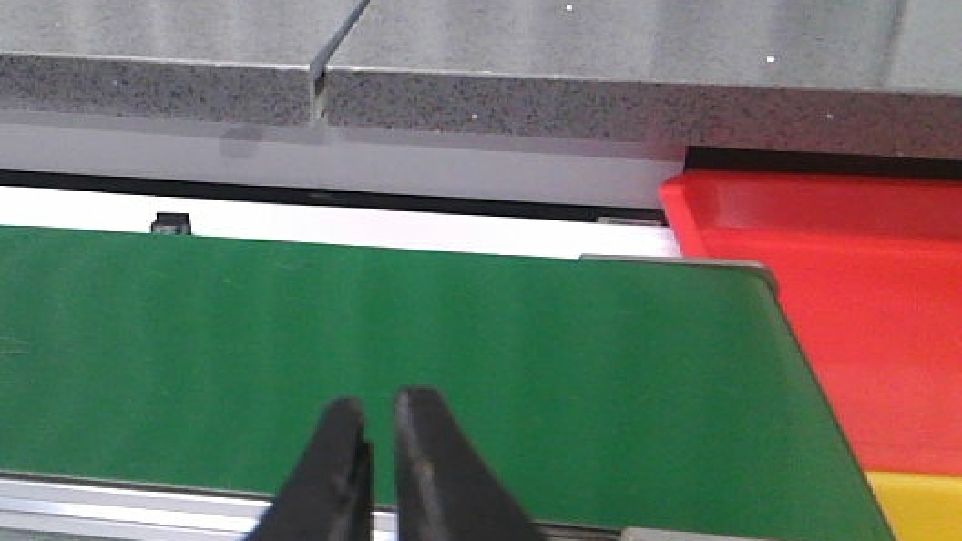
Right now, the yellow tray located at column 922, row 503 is 0.287 meters from the gripper tips.
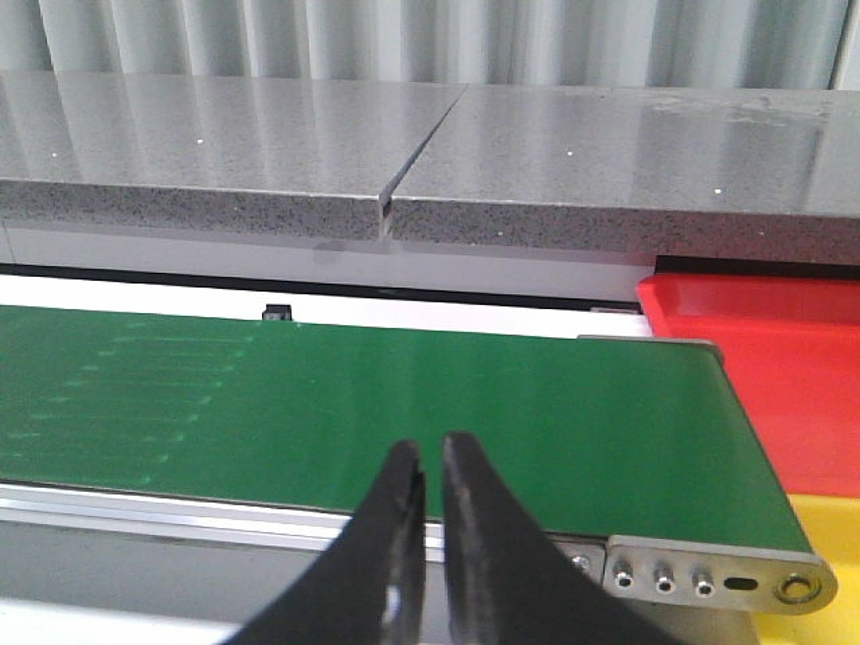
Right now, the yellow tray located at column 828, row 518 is 0.288 meters from the gripper tips.
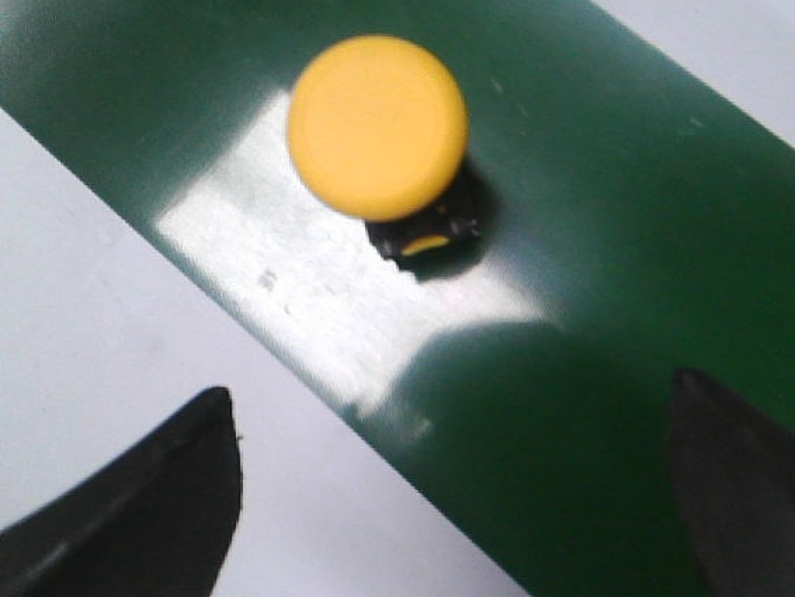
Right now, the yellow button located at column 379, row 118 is 0.067 meters from the gripper tips.
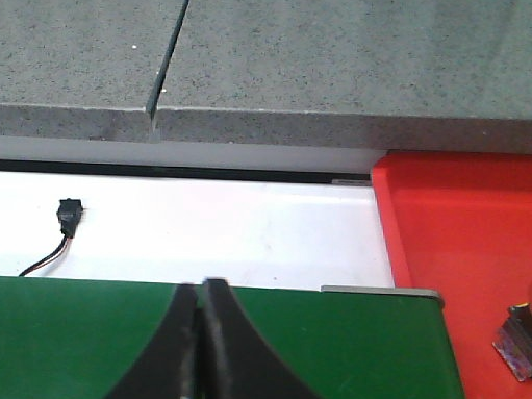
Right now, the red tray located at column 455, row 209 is 0.439 meters from the gripper tips.
